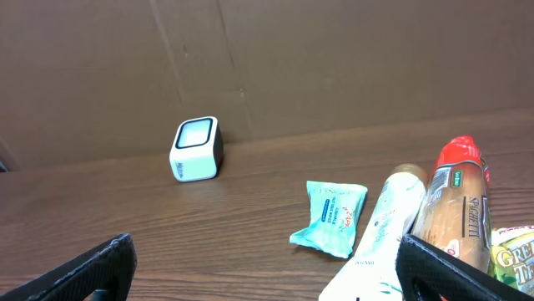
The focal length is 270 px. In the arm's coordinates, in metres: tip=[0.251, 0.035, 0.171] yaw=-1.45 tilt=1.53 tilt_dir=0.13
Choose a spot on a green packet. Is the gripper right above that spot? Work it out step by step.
Green packet: pixel (512, 239)
Spot straight below the gripper: below the picture
Error right in the picture ≈ 0.188 m
Error up in the picture ≈ 0.105 m
Picture right, in the arm's axes = (cos(yaw), sin(yaw)) = (cos(-1.45), sin(-1.45)) = (0.121, -0.993)
Picture up, in the arm's axes = (-sin(yaw), cos(yaw)) = (0.993, 0.121)
Move = error right × picture right + error up × picture up = 0.188 × (0.121, -0.993) + 0.105 × (0.993, 0.121) = (0.127, -0.174) m
New position = tip + move = (0.251, 0.035) + (0.127, -0.174) = (0.378, -0.139) m
Length of the move = √(0.127² + (-0.174)²) = 0.215 m
Lined up (within 0.02 m)? 0.215 ≥ 0.02, so no
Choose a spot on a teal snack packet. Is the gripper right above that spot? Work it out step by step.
Teal snack packet: pixel (336, 199)
Spot straight below the gripper: below the picture
Error right in the picture ≈ 0.061 m
Error up in the picture ≈ 0.216 m
Picture right, in the arm's axes = (cos(yaw), sin(yaw)) = (cos(-1.45), sin(-1.45)) = (0.121, -0.993)
Picture up, in the arm's axes = (-sin(yaw), cos(yaw)) = (0.993, 0.121)
Move = error right × picture right + error up × picture up = 0.061 × (0.121, -0.993) + 0.216 × (0.993, 0.121) = (0.222, -0.034) m
New position = tip + move = (0.251, 0.035) + (0.222, -0.034) = (0.473, 0.001) m
Length of the move = √(0.222² + (-0.034)²) = 0.225 m
Lined up (within 0.02 m)? 0.225 ≥ 0.02, so no
